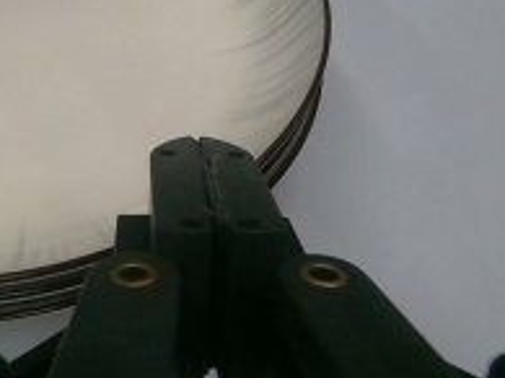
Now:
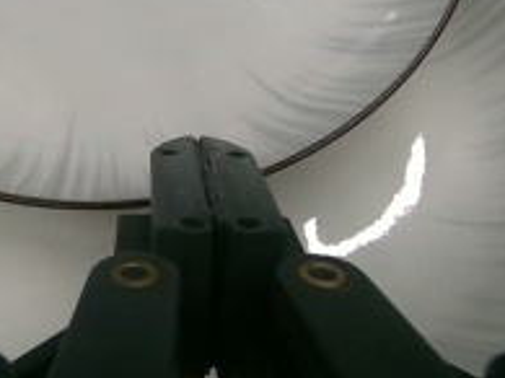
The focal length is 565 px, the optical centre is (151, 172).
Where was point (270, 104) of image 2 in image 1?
[116, 67]
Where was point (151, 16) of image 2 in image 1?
[25, 10]
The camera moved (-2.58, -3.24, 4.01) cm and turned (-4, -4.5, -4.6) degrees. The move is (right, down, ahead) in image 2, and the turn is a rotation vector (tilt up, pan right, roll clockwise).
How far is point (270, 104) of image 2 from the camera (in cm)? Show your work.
Match in image 1: (116, 67)
Lens distortion: small
Without the rotation = (116, 67) rotated by (4, 4.5, 4.6) degrees = (170, 25)
Parallax in x = 170 − 270 = -100 px
Pixels from centre = 170 − 151 = 19 px
Depth = (focal length × move right − pixels from centre × move ahead) ÷ parallax = (565 × (-2.58) − 19 × 4.01) ÷ (-100) = (-1457.7 − 76.19) ÷ (-100) = -1533.89 ÷ (-100) = 15.3 cm
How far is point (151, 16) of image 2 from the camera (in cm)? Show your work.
Match in image 1: (25, 10)
Lens distortion: small
Without the rotation = (25, 10) rotated by (4, 4.5, 4.6) degrees = (84, -39)
Parallax in x = 84 − 151 = -67 px
Pixels from centre = 84 − 151 = -67 px
Depth = (focal length × move right − pixels from centre × move ahead) ÷ parallax = (565 × (-2.58) − (-67) × 4.01) ÷ (-67) = (-1457.7 − (-268.67)) ÷ (-67) = -1189.03 ÷ (-67) = 17.7 cm
